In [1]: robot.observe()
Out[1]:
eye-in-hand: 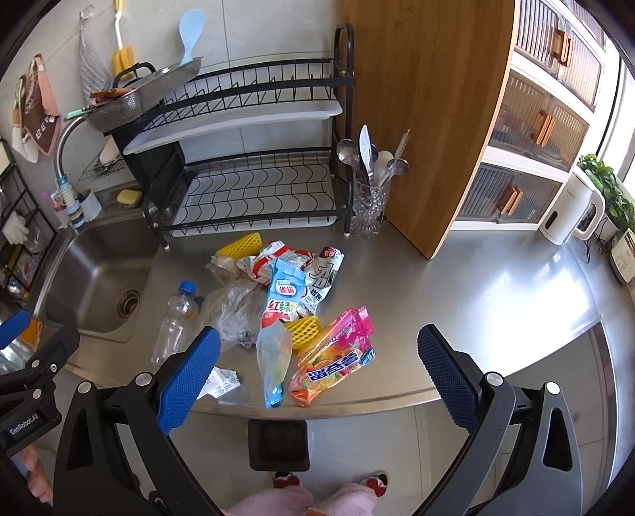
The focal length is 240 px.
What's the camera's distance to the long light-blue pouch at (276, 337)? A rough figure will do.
approx. 285 mm

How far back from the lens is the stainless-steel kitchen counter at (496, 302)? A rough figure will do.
approx. 388 mm

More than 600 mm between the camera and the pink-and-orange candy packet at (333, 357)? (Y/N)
N

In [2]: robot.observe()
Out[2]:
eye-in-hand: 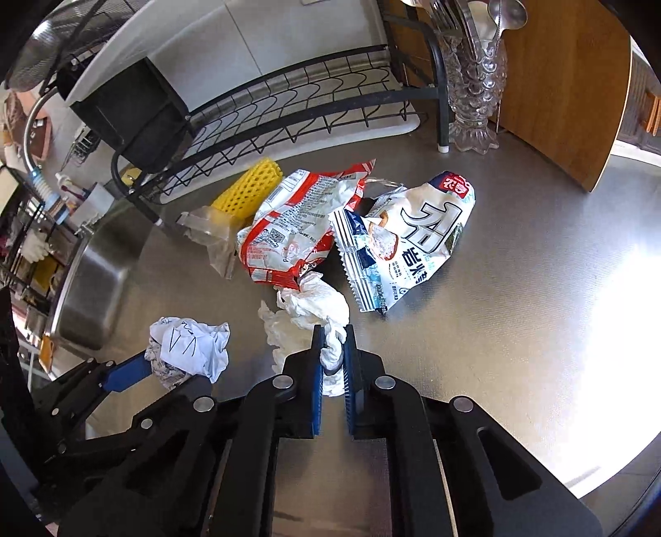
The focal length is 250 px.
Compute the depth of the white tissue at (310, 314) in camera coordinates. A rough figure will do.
approx. 126 mm

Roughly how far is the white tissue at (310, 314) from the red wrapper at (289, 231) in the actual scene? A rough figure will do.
approx. 62 mm

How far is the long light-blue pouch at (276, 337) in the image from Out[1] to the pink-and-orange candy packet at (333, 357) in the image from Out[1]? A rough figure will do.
approx. 107 mm

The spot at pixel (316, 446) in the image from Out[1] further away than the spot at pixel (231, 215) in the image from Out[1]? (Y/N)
Y

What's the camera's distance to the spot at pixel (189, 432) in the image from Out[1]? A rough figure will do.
approx. 837 mm

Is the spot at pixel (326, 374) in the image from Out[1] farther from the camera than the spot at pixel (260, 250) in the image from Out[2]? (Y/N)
Y

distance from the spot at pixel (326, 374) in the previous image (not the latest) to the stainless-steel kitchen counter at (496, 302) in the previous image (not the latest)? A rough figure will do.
approx. 362 mm

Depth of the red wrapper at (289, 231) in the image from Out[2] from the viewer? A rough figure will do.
approx. 163 mm

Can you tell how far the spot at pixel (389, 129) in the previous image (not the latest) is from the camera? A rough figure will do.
approx. 379 mm

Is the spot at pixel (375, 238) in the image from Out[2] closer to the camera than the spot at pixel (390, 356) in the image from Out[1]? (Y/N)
Y

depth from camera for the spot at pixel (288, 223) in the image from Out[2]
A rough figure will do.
approx. 168 mm

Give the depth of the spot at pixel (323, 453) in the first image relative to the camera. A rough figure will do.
approx. 817 mm

